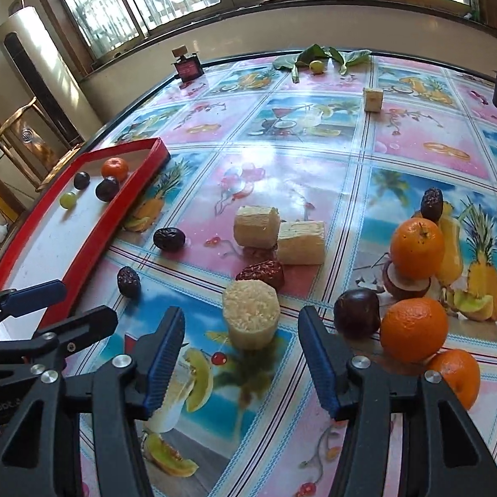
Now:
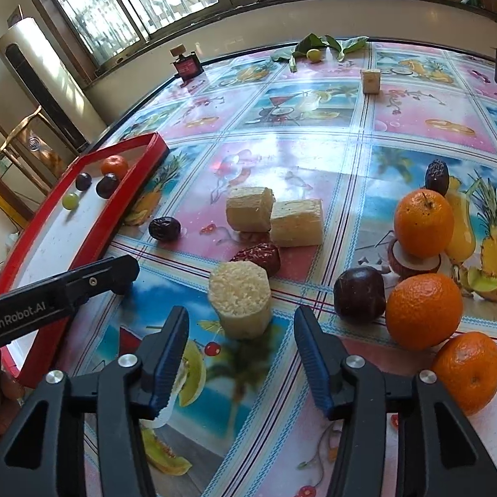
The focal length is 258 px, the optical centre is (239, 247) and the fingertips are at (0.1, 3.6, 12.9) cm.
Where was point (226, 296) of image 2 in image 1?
[239, 313]
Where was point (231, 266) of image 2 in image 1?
[242, 284]
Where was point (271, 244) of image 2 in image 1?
[277, 261]
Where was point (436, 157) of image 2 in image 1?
[431, 182]
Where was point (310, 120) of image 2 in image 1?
[313, 137]
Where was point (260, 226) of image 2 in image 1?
[265, 243]
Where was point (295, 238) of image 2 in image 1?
[299, 258]
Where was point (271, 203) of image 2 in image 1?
[278, 223]
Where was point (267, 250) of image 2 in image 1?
[273, 267]
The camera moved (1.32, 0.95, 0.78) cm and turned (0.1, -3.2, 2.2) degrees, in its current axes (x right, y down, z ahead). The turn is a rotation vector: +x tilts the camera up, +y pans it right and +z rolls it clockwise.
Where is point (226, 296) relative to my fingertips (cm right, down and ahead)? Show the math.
In image 1: (239, 313)
Lens distortion: small
With the camera's turn undone = (239, 313) rotated by (-0.1, 3.2, -2.2) degrees = (256, 313)
Parallax in x = 256 - 226 = 30 px
Pixels from centre = 256 - 239 = 17 px
Depth = (focal length * move right - pixels from centre * move ahead) / parallax = (258 * 1.32 - 17 * 0.78) / 30 = (340.56 - 13.26) / 30 = 327.3 / 30 = 10.9 cm
Right of the camera = (x - centre x) * depth / focal length = (226 - 239) * 10.9 / 258 = -0.5 cm
Down from the camera = (y - centre y) * depth / focal length = (296 - 247) * 10.9 / 258 = 2.1 cm
From the fingertips = (right, down, depth) - fingertips = (-0.5, 2.1, 10.9) - (0.1, 3.6, 12.9) = (-0.6, -1.5, -2.0) cm
Between the fingers? no
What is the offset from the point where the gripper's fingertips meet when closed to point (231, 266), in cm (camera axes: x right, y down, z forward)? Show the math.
In image 1: (242, 284)
Lens distortion: small
With the camera's turn undone = (242, 284) rotated by (-0.1, 3.2, -2.2) degrees = (258, 284)
Parallax in x = 258 - 231 = 27 px
Pixels from centre = 258 - 239 = 19 px
Depth = (focal length * move right - pixels from centre * move ahead) / parallax = (258 * 1.32 - 19 * 0.78) / 27 = (340.56 - 14.82) / 27 = 325.74 / 27 = 12.1 cm
Right of the camera = (x - centre x) * depth / focal length = (231 - 239) * 12.1 / 258 = -0.4 cm
Down from the camera = (y - centre y) * depth / focal length = (266 - 247) * 12.1 / 258 = 0.9 cm
From the fingertips = (right, down, depth) - fingertips = (-0.4, 0.9, 12.1) - (0.1, 3.6, 12.9) = (-0.5, -2.7, -0.8) cm
Between the fingers? no
